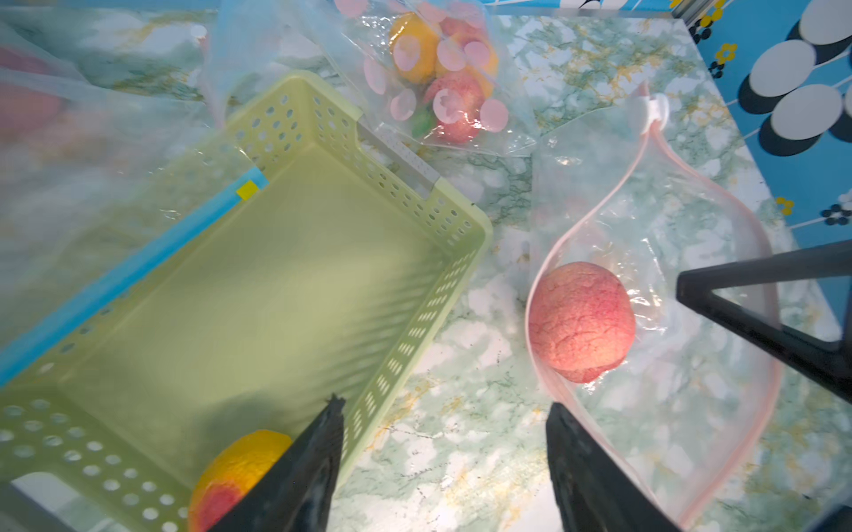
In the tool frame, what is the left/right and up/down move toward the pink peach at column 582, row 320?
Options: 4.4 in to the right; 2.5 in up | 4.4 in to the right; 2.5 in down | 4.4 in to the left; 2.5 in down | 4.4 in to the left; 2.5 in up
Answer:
4.4 in to the right; 2.5 in down
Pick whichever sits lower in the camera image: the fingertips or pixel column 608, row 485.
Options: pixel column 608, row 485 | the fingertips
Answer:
pixel column 608, row 485
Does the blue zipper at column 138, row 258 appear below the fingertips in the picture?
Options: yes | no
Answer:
no
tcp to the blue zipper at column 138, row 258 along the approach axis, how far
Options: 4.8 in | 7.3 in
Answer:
4.8 in
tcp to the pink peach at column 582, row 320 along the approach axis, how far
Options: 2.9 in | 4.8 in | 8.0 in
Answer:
4.8 in
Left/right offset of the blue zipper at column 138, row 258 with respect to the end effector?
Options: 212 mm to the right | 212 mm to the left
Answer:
212 mm to the left
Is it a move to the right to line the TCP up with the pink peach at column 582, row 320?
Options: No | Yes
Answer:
Yes
